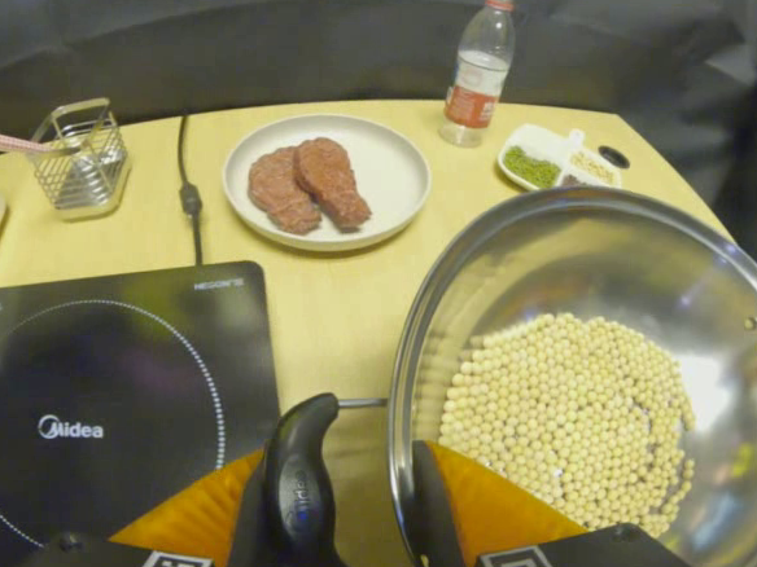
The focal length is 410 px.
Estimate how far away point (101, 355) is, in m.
0.242
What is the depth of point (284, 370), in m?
0.299
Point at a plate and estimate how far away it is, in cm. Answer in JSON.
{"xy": [388, 163], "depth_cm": 45.4}
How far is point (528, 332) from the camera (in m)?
0.210
